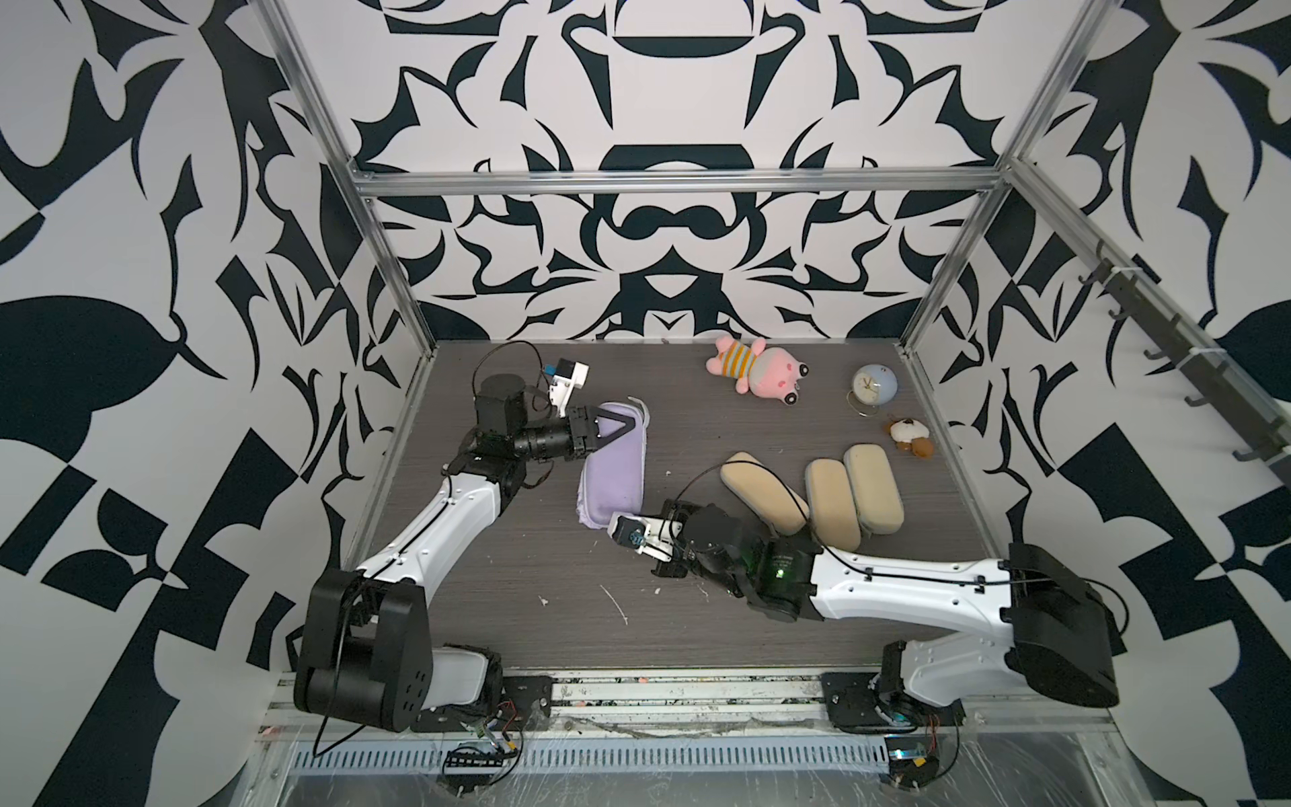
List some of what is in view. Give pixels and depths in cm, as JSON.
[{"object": "brown white plush toy", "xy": [910, 434], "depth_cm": 103.6}, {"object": "pink plush toy", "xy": [765, 371], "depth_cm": 109.4}, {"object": "blue alarm clock", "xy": [875, 385], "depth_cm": 105.1}]
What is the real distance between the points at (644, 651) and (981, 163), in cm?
104.3
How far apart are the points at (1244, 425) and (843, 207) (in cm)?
66.5
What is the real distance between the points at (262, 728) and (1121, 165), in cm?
146.7
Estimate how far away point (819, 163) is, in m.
0.944
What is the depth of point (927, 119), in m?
0.879
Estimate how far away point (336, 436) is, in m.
0.934
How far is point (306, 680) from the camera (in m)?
0.423
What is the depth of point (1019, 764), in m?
0.706
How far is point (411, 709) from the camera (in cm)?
44.4
